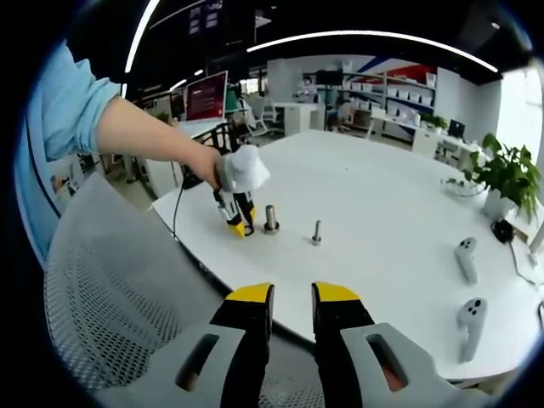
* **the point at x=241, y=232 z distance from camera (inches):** 14.6
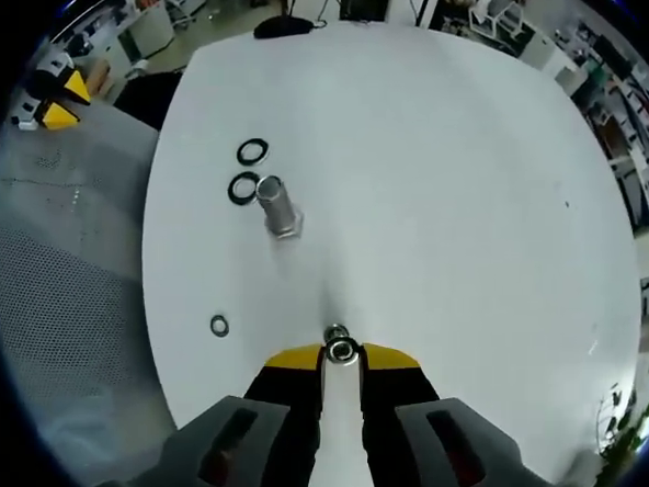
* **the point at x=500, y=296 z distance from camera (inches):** 7.2
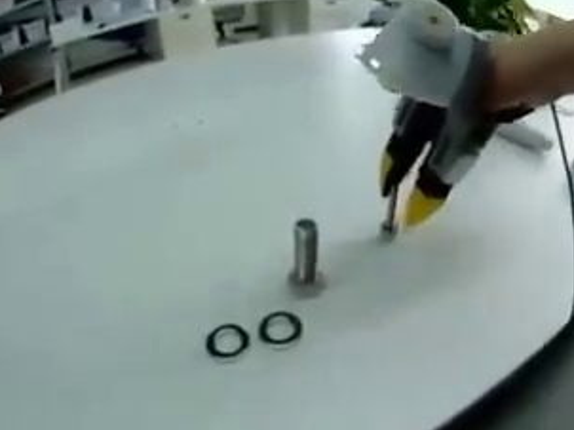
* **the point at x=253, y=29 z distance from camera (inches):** 170.6
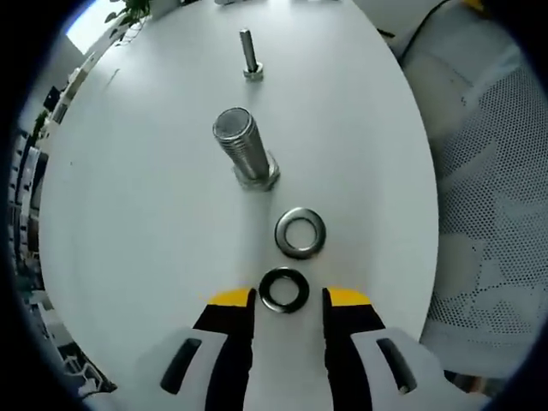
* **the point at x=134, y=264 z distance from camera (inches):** 5.1
